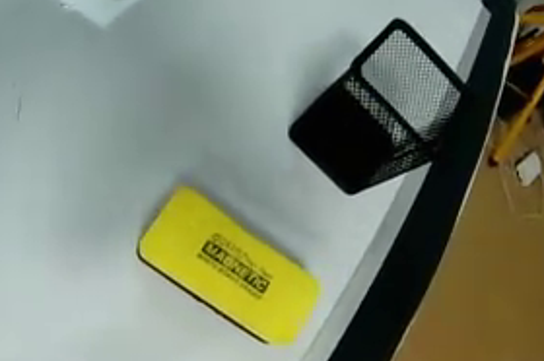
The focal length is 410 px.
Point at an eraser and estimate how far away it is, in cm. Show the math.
Position in the image: (230, 264)
Opposite edges: (153, 215), (307, 320)
Apparent size = √((307 - 153)² + (320 - 215)²) = 186 px
True size ≈ 11.3 cm
Distance = focal length × true size / apparent size = 410 × 11.3 / 186 = 24.9 cm
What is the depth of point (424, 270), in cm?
32.3
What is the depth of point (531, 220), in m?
1.570
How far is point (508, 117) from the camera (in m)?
1.540
